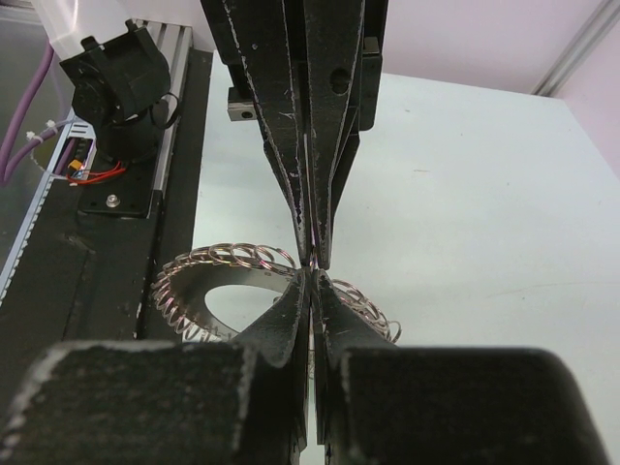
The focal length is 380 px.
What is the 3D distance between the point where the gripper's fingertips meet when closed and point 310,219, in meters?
0.032

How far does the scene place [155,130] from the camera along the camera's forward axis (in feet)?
1.469

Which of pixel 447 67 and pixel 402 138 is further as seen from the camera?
pixel 447 67

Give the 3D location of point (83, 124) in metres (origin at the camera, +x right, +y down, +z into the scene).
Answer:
(-0.291, -0.139, 0.474)

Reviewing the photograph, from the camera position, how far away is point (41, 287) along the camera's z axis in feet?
1.149

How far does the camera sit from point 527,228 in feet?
1.748

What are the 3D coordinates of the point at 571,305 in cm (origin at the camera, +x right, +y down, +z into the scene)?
(32.2, 8.9, 47.0)

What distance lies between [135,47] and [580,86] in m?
0.774

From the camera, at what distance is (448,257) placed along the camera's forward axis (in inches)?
18.74

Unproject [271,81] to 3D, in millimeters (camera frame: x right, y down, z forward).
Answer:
(-17, -60, 147)

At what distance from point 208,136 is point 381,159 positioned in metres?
0.246

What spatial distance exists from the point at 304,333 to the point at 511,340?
16.46 inches

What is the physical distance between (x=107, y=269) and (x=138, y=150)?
0.145 meters

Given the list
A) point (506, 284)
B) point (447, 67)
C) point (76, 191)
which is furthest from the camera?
point (447, 67)

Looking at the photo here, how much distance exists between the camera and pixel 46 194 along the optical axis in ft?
1.332

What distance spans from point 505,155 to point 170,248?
1.753ft

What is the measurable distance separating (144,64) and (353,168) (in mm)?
285

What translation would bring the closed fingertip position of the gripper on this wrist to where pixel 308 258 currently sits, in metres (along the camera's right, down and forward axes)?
(-0.001, -0.006, 0.027)

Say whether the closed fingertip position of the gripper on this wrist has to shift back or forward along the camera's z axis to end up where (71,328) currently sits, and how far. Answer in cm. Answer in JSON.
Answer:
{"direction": "forward", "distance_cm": 18.6}

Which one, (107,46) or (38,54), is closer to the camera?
(107,46)

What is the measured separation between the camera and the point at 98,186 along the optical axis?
0.421 metres

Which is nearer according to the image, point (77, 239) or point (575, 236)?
point (77, 239)

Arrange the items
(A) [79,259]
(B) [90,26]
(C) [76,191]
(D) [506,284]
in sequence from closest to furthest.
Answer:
(B) [90,26]
(A) [79,259]
(C) [76,191]
(D) [506,284]

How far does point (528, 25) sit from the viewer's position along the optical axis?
0.662 metres

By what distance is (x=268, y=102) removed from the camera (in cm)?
15.0

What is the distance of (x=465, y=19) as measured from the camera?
652mm

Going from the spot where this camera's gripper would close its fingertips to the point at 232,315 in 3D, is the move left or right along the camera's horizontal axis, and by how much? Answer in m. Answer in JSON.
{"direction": "left", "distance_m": 0.080}
